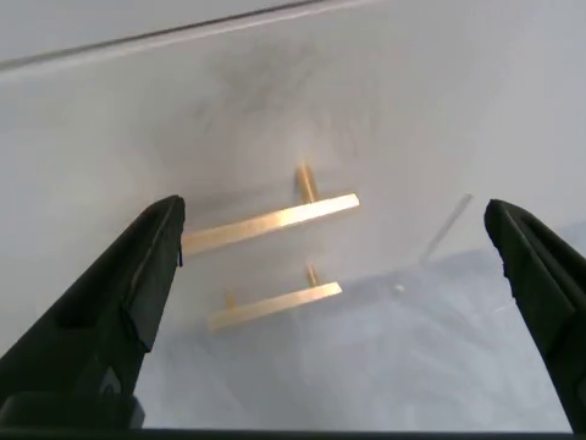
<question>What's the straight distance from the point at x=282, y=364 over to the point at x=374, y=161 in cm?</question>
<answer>43.6 cm</answer>
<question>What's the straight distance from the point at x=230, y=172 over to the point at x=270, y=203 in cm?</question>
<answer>5.7 cm</answer>
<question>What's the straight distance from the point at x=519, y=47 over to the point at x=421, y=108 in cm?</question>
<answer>7.0 cm</answer>
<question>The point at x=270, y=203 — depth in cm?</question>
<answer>32.5 cm</answer>
